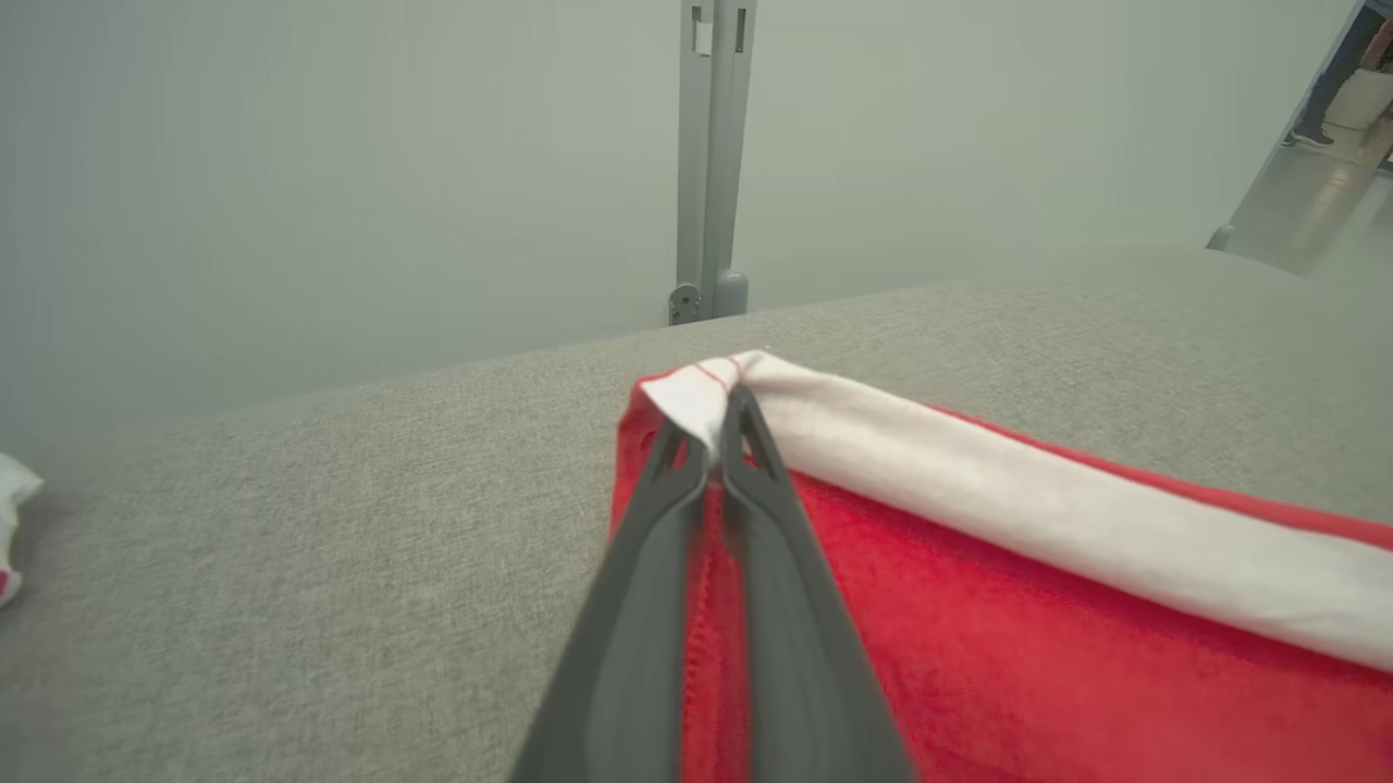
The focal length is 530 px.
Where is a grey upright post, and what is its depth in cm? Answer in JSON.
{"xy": [712, 163], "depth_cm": 49.5}
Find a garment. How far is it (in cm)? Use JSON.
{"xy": [979, 609], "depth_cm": 13.9}
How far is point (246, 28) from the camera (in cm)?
31.5
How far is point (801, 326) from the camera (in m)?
0.282
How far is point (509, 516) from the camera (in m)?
0.174
